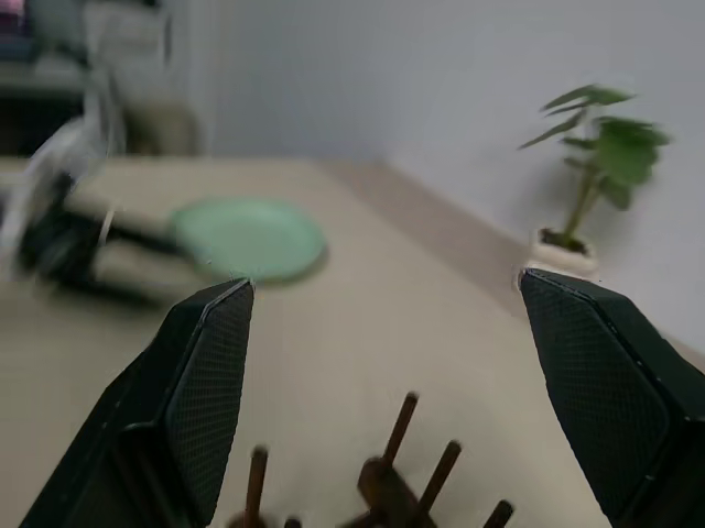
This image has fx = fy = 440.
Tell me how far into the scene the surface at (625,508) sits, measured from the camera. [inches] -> ~2.6 inches
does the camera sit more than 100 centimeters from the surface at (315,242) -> No
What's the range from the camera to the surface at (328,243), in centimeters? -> ~59.7 centimeters
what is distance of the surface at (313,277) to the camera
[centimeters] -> ~51.3 centimeters
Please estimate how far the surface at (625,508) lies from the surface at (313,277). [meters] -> ~0.454 meters
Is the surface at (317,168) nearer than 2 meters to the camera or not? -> Yes
